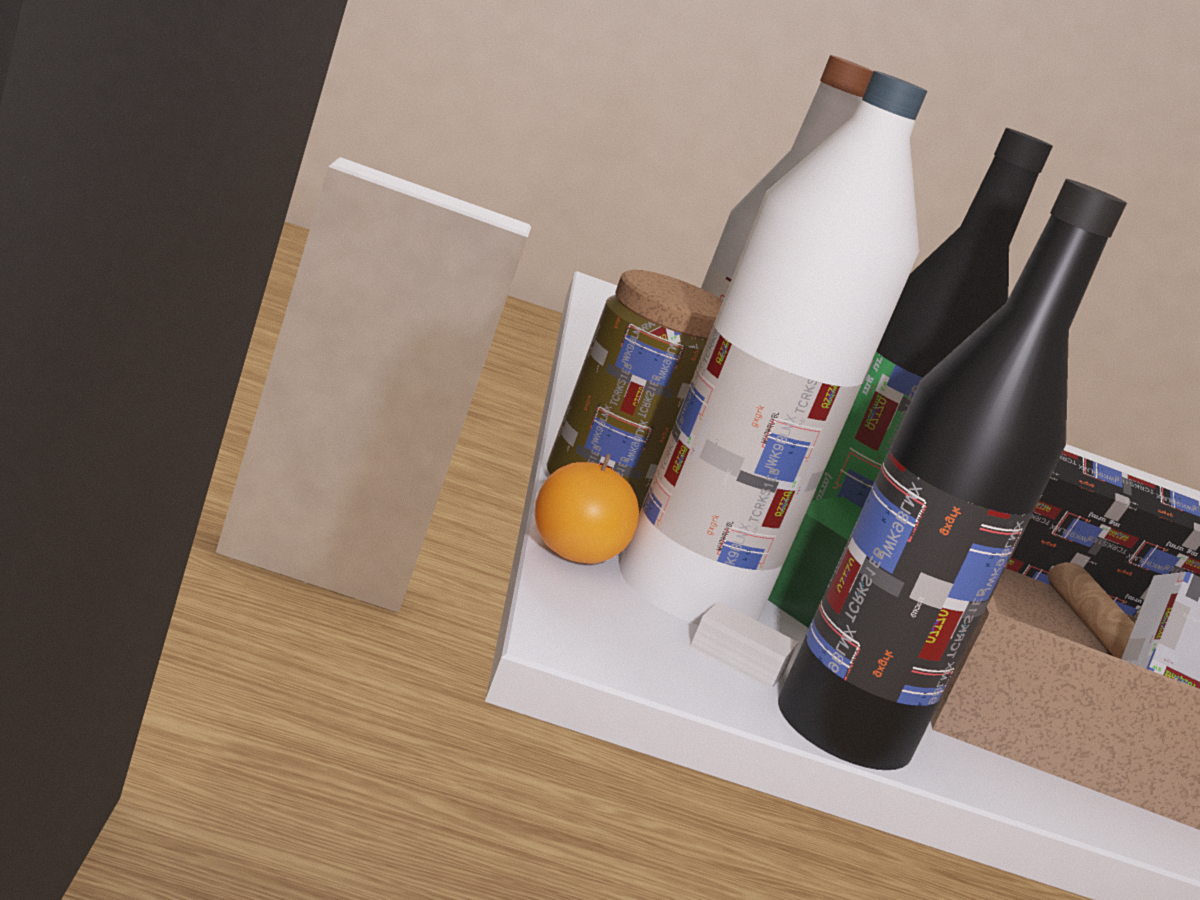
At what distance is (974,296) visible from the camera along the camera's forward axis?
91.9 centimetres

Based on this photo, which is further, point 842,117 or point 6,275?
point 842,117

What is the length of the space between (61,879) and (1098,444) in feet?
11.72

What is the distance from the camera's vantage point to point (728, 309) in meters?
0.83

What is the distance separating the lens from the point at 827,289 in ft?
2.61

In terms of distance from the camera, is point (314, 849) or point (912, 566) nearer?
point (912, 566)

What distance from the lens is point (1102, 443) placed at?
446.9 cm

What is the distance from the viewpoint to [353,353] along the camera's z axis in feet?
7.31

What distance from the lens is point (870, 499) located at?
76.6cm

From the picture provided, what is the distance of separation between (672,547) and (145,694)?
999 mm

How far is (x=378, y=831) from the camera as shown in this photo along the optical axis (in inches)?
73.28

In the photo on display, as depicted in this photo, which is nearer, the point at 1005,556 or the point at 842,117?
the point at 1005,556

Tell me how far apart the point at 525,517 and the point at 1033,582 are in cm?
40.5

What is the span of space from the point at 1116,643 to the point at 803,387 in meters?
0.35

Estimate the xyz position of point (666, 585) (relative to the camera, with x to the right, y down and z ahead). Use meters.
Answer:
(0.037, 0.076, 0.861)

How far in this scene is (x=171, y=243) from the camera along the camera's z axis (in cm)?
106.6

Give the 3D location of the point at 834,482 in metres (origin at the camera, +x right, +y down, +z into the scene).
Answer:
(0.148, 0.020, 0.968)
